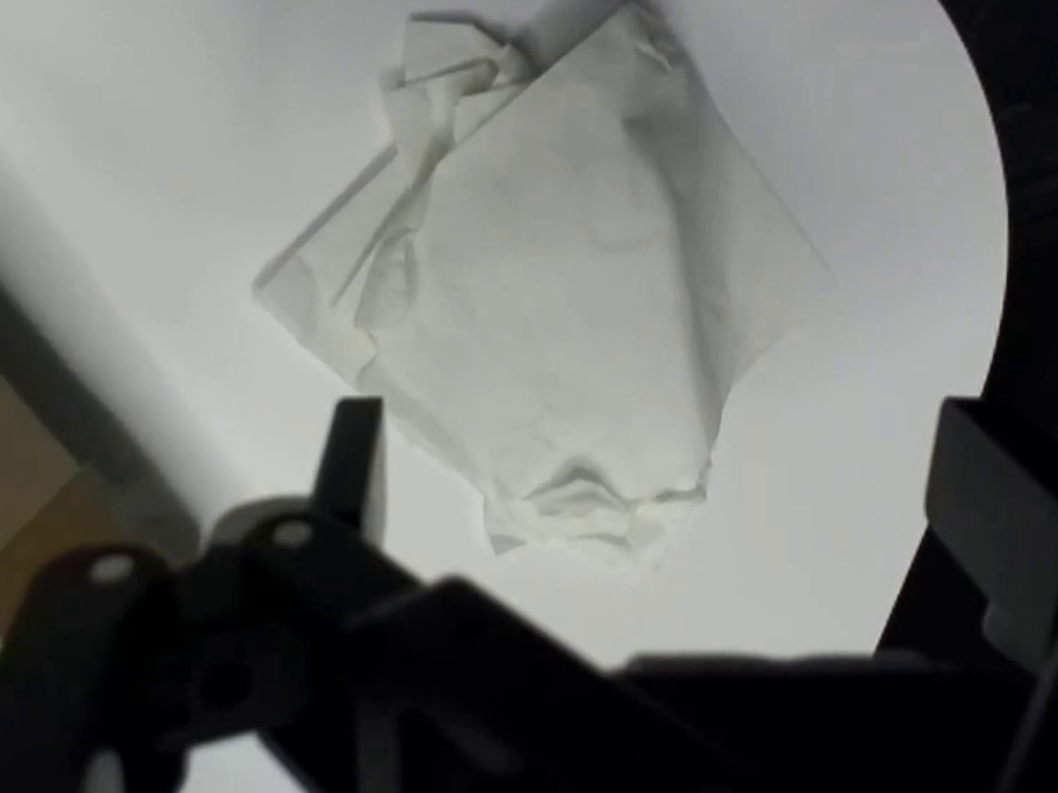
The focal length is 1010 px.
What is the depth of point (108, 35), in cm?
24.7
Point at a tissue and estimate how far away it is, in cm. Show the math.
Location: (551, 264)
Opposite edges: (384, 77), (719, 428)
Size in the image = √((719 − 384)² + (428 − 77)²) = 485 px
Real size ≈ 14.3 cm
Depth = focal length × real size / size in the image = 1010 × 14.3 / 485 = 29.8 cm
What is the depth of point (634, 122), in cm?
26.7
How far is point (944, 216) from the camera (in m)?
0.309
